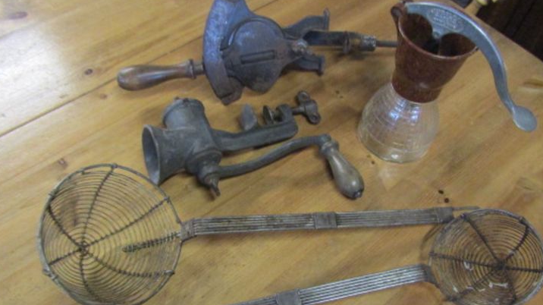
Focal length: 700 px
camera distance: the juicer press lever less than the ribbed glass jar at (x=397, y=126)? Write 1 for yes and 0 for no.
1
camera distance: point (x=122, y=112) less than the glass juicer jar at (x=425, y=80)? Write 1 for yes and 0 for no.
0
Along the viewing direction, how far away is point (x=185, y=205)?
75.0 cm
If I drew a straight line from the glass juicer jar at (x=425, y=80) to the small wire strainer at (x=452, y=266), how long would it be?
20.1 cm
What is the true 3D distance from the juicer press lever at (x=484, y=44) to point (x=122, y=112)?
40.4 cm
